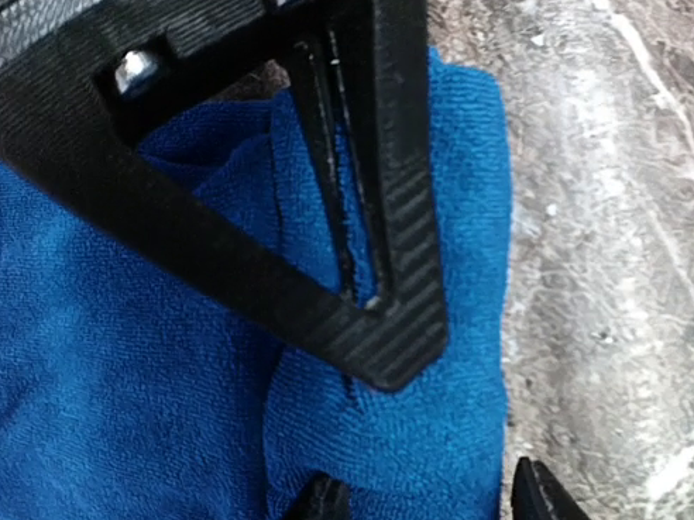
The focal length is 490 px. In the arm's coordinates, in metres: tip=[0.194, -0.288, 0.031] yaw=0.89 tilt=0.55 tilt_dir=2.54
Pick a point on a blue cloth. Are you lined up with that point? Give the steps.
Blue cloth: pixel (154, 429)
Going straight down, the gripper lands at: (431, 486)
Offset right in the picture ≈ -0.072 m
Offset up in the picture ≈ 0.005 m
Picture right, in the arm's axes = (cos(yaw), sin(yaw)) = (cos(0.89), sin(0.89)) = (0.629, 0.777)
Picture up, in the arm's axes = (-sin(yaw), cos(yaw)) = (-0.777, 0.629)
Move = offset right × picture right + offset up × picture up = -0.072 × (0.629, 0.777) + 0.005 × (-0.777, 0.629) = (-0.049, -0.053) m
New position = tip + move = (0.194, -0.288) + (-0.049, -0.053) = (0.145, -0.341) m
Length of the move = √((-0.049)² + (-0.053)²) = 0.072 m
Lined up (within 0.02 m)? 0.072 ≥ 0.02, so no
